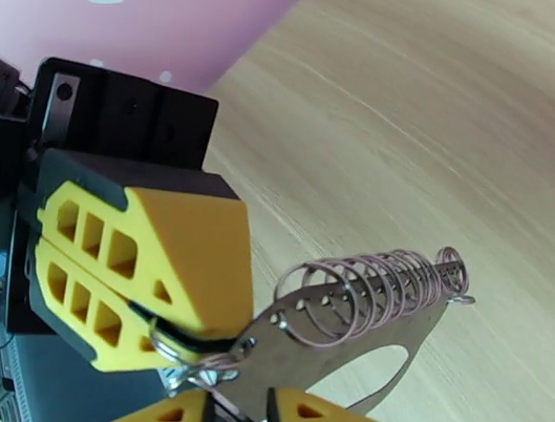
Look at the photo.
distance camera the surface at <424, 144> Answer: approx. 48.8 cm
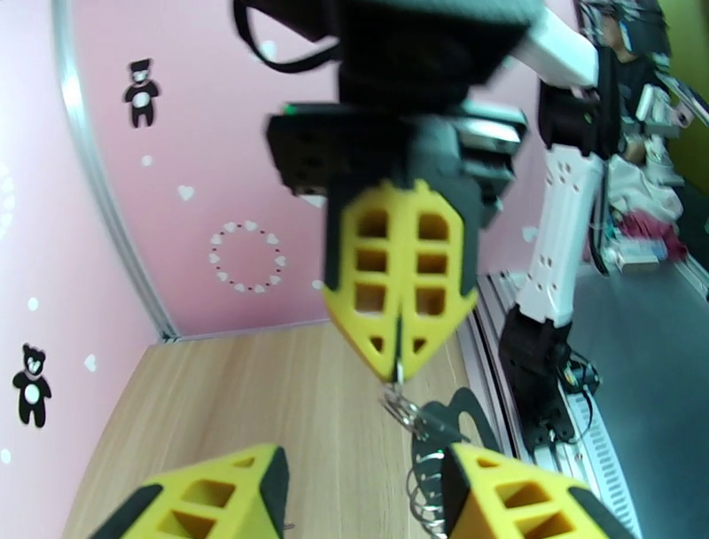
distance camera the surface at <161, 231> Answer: approx. 73.3 cm
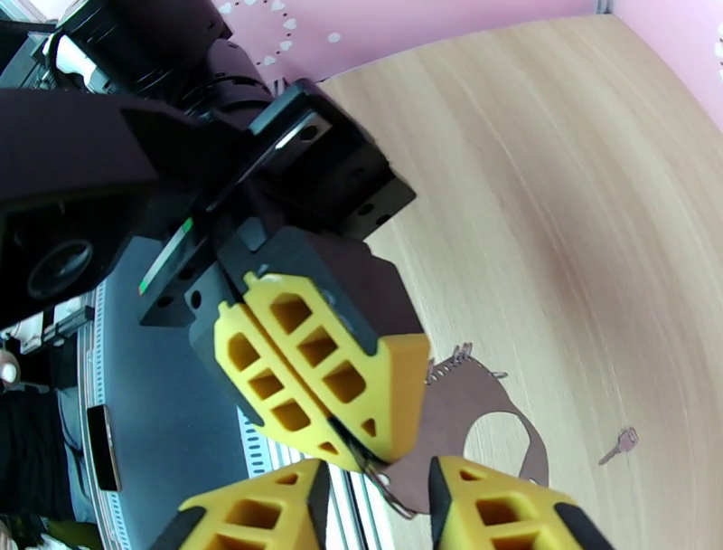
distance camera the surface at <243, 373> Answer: approx. 10.3 cm
